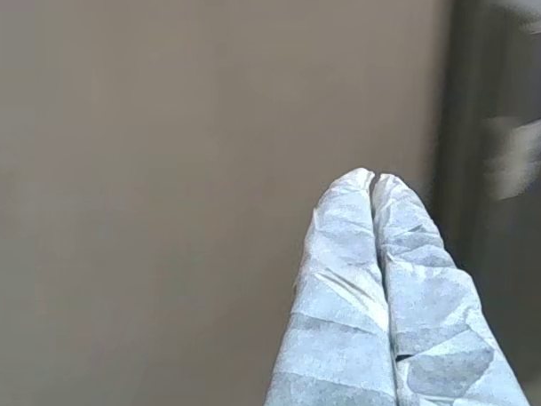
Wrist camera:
Could you estimate how far the surface at [429, 160] is from the camera (centimetres)? Round it. Tell me briefly.

The estimated depth of the surface at [429, 160] from the camera is 65 centimeters.

what is distance of the surface at [298, 155] to the camera
[centimetres] Round it. Tell me briefly.

The surface at [298, 155] appears at a camera distance of 55 centimeters.

Estimate how far from the lens the surface at [535, 6] is. [centimetres] Round it. Tell me briefly.

In this image, the depth of the surface at [535, 6] is roughly 49 centimeters.

Depth reading at the surface at [266, 124] (centimetres)? Round it. Tell me briefly.

In this image, the depth of the surface at [266, 124] is roughly 51 centimeters.

Range to the surface at [84, 291] (centimetres)? Round it. Tell me briefly.

The surface at [84, 291] has a depth from the camera of 54 centimeters.

